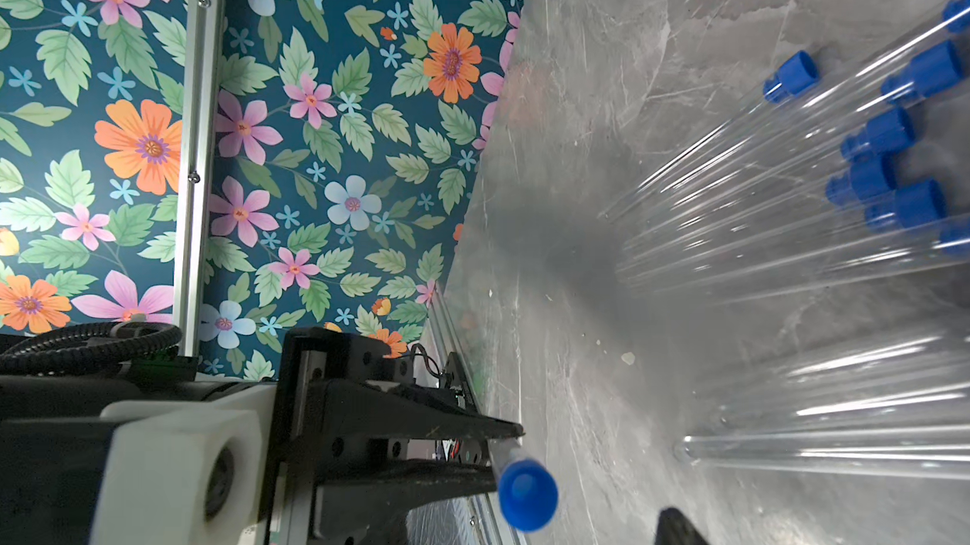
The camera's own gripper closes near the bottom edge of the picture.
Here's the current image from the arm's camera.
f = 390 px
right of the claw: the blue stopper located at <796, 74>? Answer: Yes
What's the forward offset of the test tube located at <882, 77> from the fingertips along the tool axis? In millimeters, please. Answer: About 127mm
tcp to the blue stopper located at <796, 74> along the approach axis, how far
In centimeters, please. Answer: About 15.2cm
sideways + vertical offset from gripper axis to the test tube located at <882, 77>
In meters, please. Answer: Right by 0.151m, up by 0.095m
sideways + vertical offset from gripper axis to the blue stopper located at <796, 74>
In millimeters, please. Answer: Right by 129mm, up by 96mm
